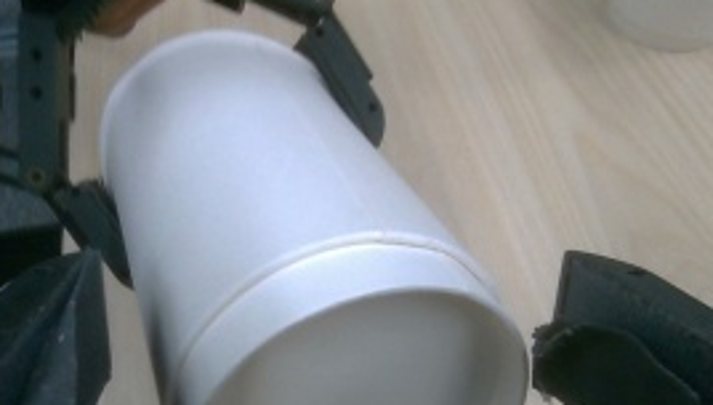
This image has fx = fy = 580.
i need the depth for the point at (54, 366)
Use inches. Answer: About 2.6 inches
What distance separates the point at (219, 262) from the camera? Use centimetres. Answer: About 9.4 centimetres
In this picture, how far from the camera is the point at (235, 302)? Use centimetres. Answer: About 8.7 centimetres
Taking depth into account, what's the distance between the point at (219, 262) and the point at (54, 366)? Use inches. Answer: About 1.3 inches
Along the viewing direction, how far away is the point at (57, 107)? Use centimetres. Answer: About 15.1 centimetres
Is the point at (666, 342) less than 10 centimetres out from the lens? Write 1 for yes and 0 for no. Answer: 1
